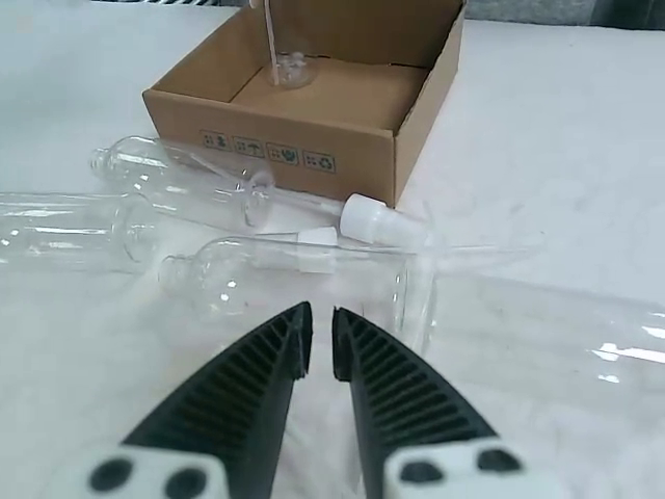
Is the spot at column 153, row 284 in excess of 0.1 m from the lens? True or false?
True.
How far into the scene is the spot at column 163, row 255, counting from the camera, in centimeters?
Around 27.3 cm.
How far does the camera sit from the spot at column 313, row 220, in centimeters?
Around 28.4 cm.
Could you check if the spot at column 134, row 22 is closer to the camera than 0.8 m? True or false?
True.
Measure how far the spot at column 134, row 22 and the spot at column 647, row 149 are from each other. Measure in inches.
Around 19.8 in.
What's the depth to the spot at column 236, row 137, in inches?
Around 11.4 in.
